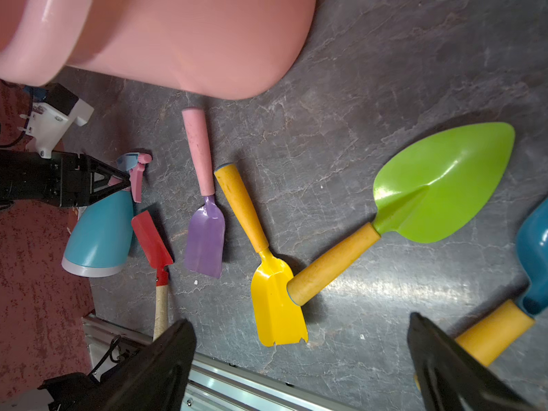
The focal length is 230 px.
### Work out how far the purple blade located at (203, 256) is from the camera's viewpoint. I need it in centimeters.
Approximately 32.0 centimeters.

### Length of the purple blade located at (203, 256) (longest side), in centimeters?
Best guess, 10.1 centimeters.

